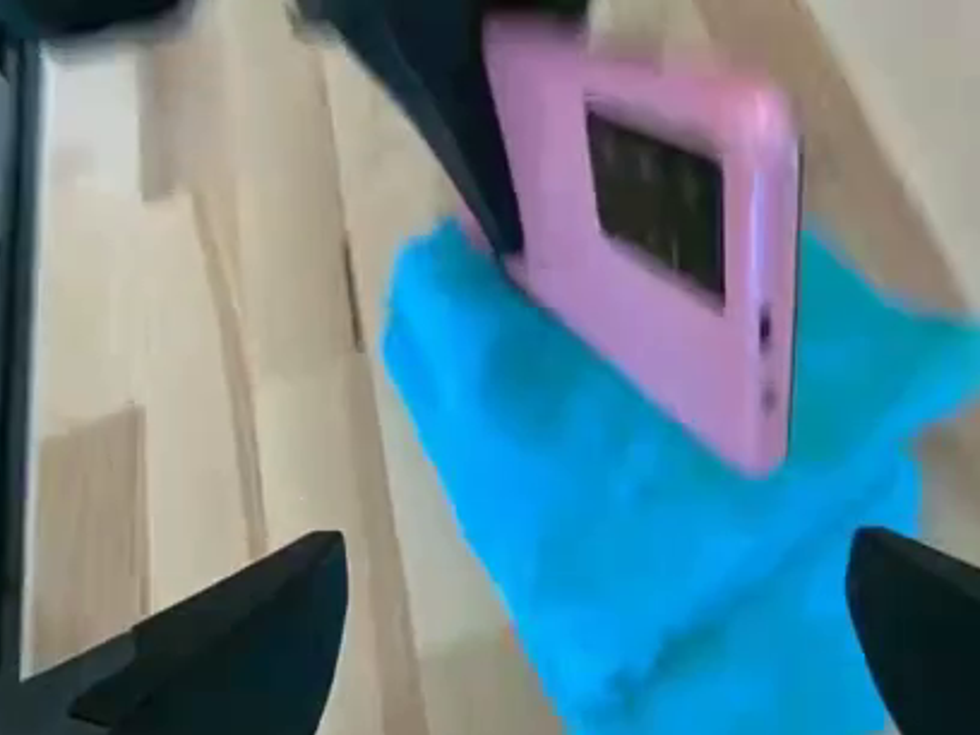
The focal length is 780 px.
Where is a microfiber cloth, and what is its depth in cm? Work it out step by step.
Position in the image: (664, 563)
Edges: (485, 571), (971, 319)
Apparent size = √((971 − 485)² + (571 − 319)²) = 547 px
Real size ≈ 14.6 cm
Distance = focal length × real size ÷ apparent size = 780 × 14.6 ÷ 547 = 20.8 cm
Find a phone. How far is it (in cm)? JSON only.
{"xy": [652, 147], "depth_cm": 10.2}
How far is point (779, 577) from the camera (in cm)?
19.7
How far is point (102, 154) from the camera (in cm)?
34.0
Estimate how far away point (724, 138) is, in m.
0.089
